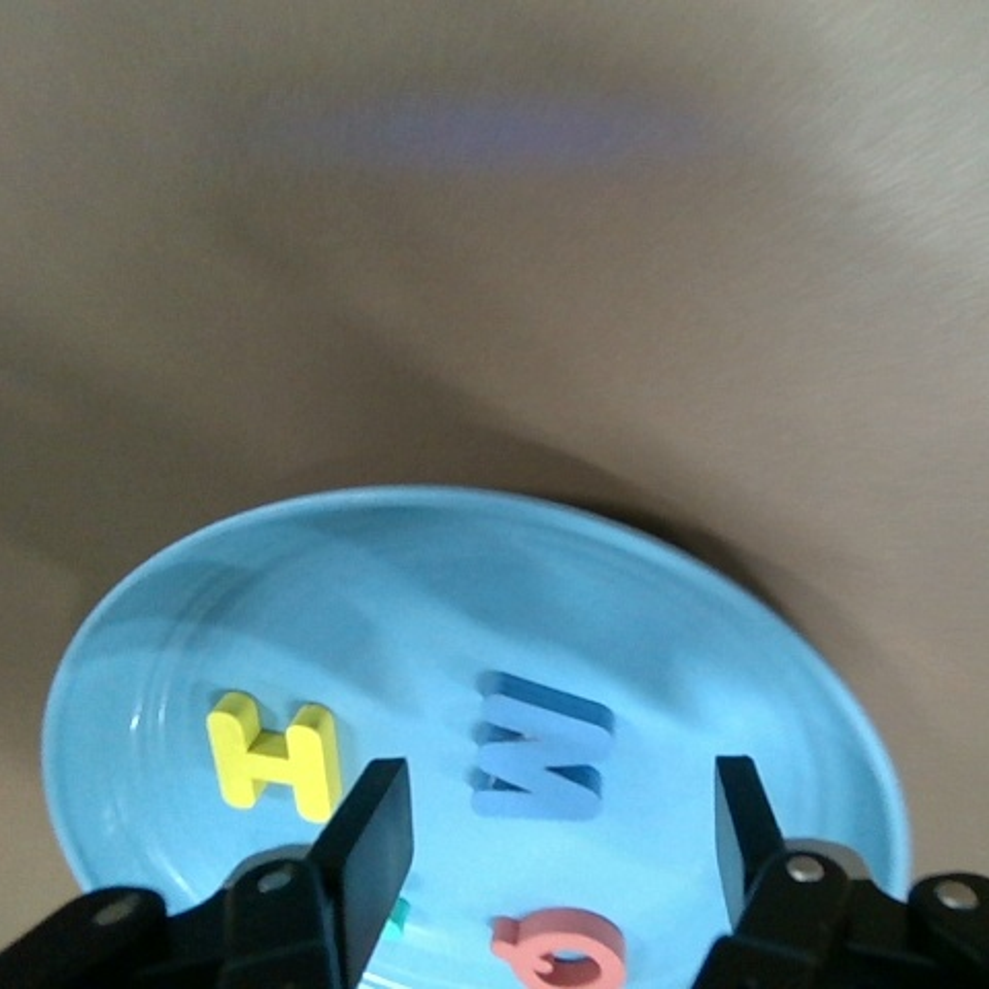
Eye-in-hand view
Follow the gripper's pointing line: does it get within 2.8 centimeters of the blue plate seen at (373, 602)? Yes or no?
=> No
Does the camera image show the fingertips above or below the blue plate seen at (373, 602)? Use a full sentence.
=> In the camera image, the fingertips are below the blue plate seen at (373, 602).
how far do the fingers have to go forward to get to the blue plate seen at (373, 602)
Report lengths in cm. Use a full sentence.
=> Counting only the direction the gripper points, the blue plate seen at (373, 602) is ahead of the jaw tips by 1.8 centimeters.
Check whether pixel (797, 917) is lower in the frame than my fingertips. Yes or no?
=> Yes.
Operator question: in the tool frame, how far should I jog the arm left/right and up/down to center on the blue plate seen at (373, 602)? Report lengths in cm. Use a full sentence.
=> Aligning the claw with the blue plate seen at (373, 602) in the gripper's own frame takes 4.3 centimeters to the left and 3.5 centimeters up.
